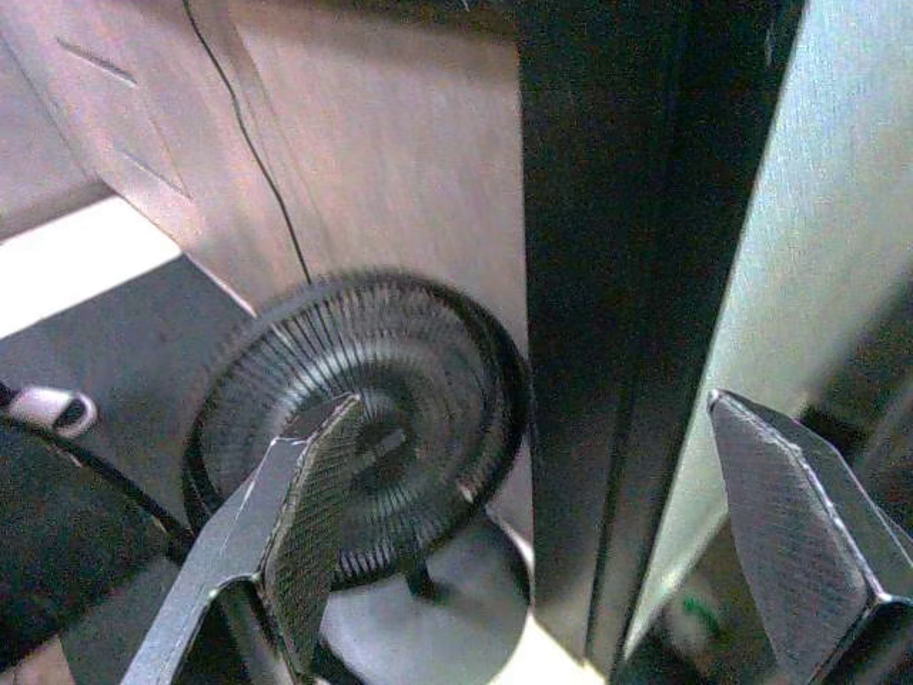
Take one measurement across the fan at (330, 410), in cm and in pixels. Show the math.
Actual size ≈ 29.2 cm
Edge pixels: (220, 361), (496, 484)
Size in pixels = sqrt((496 - 220)^2 + (484 - 361)^2) = 302 px
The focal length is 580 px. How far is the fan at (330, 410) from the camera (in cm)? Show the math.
Distance = focal length * actual size / size in pixels = 580 * 29.2 / 302 = 56.1 cm
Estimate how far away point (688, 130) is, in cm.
26.7
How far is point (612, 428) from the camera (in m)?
0.435
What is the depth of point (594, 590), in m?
0.628
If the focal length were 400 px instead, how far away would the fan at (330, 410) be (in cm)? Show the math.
Distance = focal length * actual size / size in pixels = 400 * 29.2 / 302 = 38.7 cm
